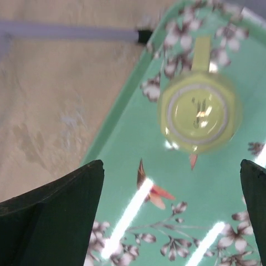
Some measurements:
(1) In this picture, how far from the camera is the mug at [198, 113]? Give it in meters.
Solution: 0.178 m
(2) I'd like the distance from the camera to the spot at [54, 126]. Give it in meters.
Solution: 0.357 m
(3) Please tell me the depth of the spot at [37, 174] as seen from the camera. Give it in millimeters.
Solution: 376 mm
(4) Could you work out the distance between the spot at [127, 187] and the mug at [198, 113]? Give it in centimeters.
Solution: 18.5 cm
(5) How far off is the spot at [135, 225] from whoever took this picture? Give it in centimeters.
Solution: 33.4 cm
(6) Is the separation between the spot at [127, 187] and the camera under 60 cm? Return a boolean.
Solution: True
